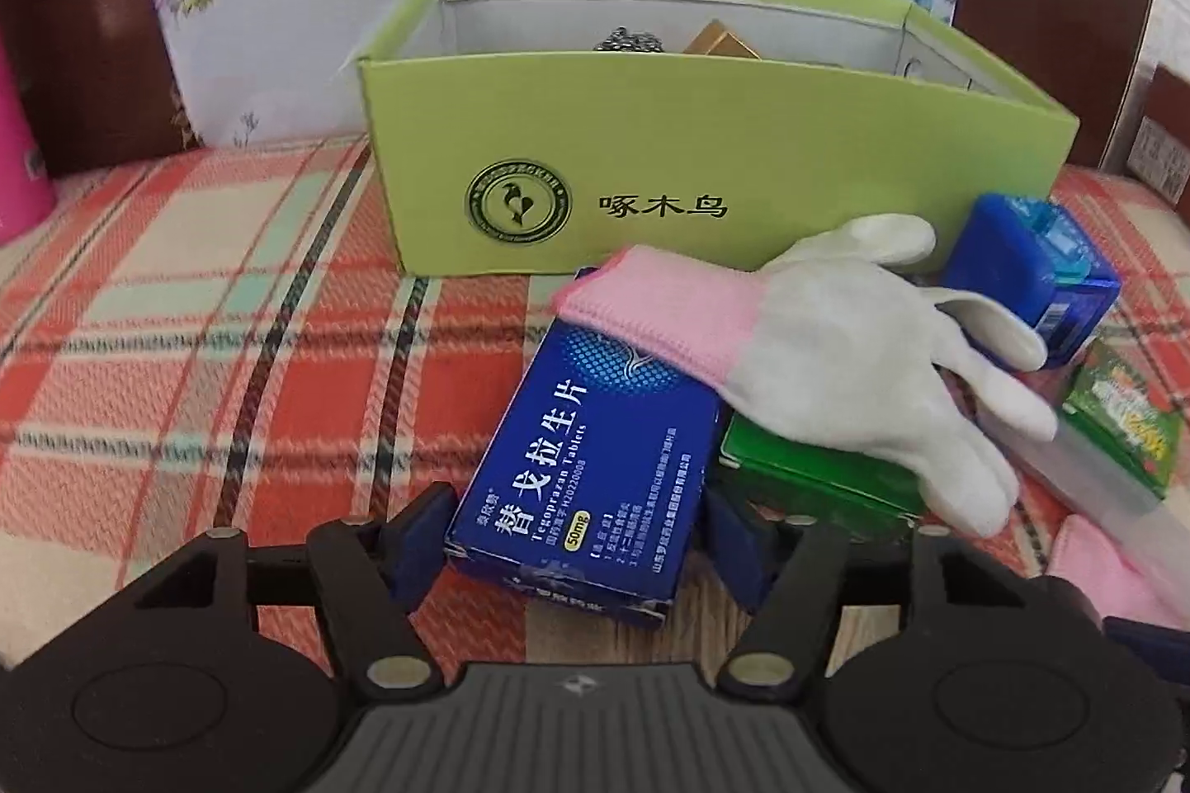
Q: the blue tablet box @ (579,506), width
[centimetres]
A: Best guess: 5.3 cm.
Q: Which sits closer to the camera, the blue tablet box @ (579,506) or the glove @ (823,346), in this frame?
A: The blue tablet box is nearer the lens.
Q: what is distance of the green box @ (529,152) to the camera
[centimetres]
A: About 18.6 cm.
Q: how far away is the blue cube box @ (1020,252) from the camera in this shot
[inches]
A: 7.0 in, roughly.
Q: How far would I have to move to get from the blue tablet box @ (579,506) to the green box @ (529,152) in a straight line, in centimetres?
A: Straight line: 11.0 cm.
